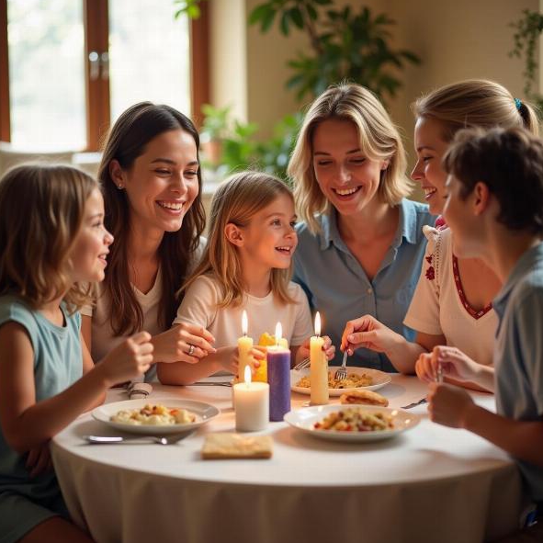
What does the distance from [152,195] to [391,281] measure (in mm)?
871

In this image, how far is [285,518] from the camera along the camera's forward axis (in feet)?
4.77

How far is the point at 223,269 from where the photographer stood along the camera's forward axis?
261 centimetres

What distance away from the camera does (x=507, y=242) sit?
67.7 inches

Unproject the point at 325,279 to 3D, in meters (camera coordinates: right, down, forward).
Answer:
(0.19, 0.03, 2.93)

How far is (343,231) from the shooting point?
2.95 m

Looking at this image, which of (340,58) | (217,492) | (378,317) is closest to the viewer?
(217,492)

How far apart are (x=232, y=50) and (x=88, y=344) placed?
418cm

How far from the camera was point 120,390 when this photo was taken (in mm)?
2226

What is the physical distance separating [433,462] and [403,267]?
135 centimetres

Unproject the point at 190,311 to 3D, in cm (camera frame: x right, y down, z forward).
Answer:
(-25, 12, 252)

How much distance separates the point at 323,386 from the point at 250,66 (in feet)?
14.6

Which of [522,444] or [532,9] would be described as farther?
[532,9]

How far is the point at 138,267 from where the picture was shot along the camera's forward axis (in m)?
2.66

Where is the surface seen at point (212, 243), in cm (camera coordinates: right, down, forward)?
(-19, -9, 266)

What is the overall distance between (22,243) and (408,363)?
3.62 ft

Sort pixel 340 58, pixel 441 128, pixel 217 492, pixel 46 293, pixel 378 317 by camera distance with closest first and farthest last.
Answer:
1. pixel 217 492
2. pixel 46 293
3. pixel 441 128
4. pixel 378 317
5. pixel 340 58

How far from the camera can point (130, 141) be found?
2.61 m

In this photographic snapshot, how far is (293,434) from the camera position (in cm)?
175

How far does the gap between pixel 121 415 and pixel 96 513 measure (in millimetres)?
226

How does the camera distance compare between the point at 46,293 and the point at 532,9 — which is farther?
the point at 532,9

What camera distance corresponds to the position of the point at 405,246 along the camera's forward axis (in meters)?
2.86

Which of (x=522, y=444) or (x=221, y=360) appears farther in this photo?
(x=221, y=360)
